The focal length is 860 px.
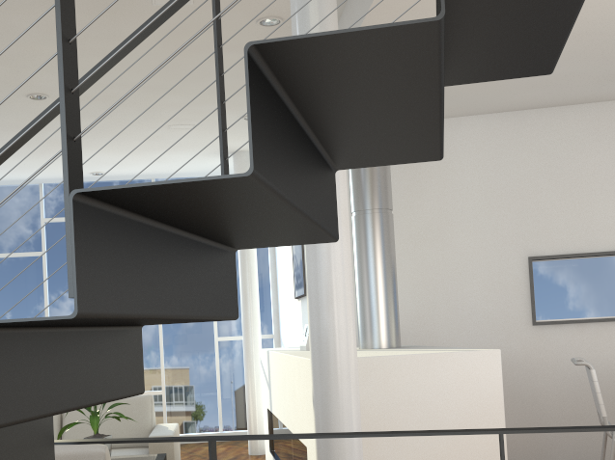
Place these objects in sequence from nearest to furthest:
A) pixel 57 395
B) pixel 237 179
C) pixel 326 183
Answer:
pixel 237 179
pixel 57 395
pixel 326 183

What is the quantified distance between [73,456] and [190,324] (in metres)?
4.51

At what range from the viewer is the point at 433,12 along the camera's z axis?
3.54m

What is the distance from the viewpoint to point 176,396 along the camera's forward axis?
298 inches

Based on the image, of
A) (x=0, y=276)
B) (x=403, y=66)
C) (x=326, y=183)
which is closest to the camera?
(x=403, y=66)

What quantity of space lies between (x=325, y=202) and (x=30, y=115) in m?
4.04

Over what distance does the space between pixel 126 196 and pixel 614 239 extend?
14.6 feet

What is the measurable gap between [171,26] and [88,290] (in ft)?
10.1

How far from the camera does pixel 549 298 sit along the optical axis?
206 inches

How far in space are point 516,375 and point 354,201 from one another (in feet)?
5.03

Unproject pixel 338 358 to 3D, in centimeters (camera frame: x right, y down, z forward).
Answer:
(10, 40, 263)

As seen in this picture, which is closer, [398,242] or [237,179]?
[237,179]

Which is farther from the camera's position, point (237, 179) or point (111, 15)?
point (111, 15)

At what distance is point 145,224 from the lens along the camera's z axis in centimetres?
140

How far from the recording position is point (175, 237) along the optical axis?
156cm

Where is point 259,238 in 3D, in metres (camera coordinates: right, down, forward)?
(-0.10, 0.02, 1.81)

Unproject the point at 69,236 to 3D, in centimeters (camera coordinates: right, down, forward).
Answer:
(-31, 1, 112)

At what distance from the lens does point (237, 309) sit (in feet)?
6.54

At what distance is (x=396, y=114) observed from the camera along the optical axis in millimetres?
1520

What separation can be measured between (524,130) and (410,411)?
2.48m

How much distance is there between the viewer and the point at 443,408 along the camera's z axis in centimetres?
337

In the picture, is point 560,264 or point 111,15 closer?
point 111,15

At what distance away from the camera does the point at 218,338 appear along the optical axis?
7.65 meters
